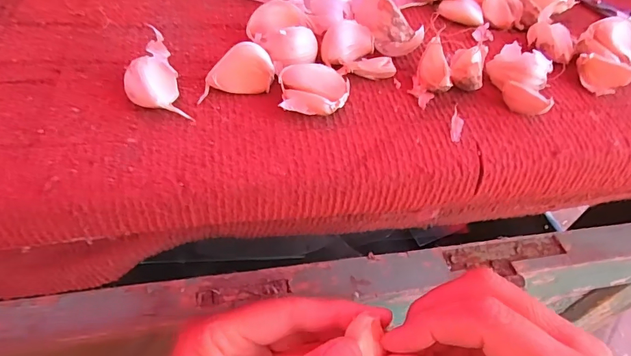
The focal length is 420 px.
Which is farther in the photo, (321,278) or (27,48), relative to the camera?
(321,278)

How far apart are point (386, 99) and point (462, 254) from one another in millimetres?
140

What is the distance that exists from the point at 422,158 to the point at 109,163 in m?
0.133

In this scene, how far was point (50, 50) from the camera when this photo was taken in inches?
8.13

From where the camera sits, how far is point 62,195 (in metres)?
0.161

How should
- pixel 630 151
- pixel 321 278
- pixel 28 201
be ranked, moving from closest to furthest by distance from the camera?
pixel 28 201
pixel 630 151
pixel 321 278

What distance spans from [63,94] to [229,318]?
0.126 metres

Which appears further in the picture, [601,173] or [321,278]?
[321,278]

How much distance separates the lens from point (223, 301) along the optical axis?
0.251 metres

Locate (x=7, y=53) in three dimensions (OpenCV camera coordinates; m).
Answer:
(-0.146, -0.059, 0.201)

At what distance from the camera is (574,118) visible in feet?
0.713

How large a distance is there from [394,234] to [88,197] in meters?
0.531

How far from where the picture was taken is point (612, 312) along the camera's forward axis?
42.2 cm

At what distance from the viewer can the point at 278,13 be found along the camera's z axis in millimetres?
221

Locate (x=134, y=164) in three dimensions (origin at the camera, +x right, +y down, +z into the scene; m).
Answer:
(-0.072, -0.005, 0.169)

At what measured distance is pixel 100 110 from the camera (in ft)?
0.609

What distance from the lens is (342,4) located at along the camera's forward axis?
23.6cm

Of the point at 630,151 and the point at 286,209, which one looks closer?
the point at 286,209

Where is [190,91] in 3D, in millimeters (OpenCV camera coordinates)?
(-60, -41, 201)

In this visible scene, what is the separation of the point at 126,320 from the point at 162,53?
0.145 metres

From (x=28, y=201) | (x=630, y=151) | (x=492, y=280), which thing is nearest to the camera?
(x=28, y=201)

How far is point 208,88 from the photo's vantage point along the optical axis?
0.200m

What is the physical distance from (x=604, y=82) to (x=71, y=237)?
27.4cm
